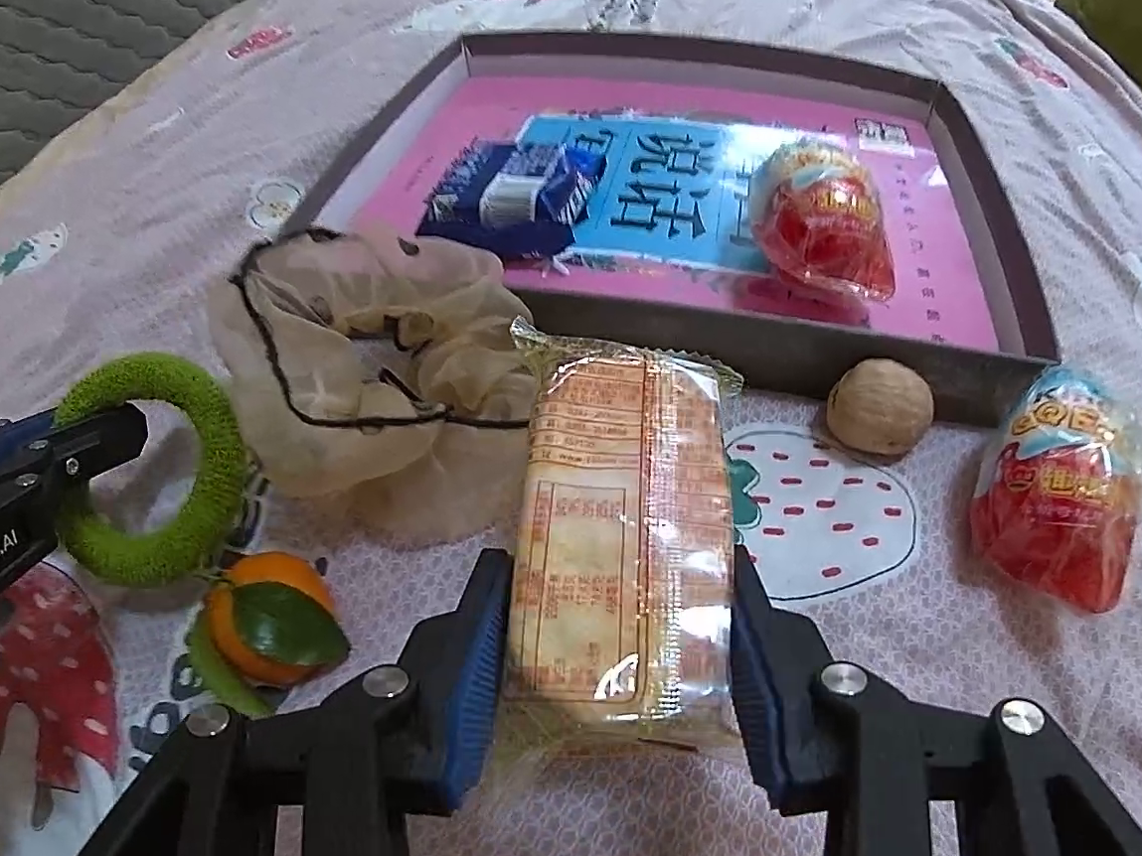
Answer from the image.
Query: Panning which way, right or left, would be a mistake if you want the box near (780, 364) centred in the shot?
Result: left
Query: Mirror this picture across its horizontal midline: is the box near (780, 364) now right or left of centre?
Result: right
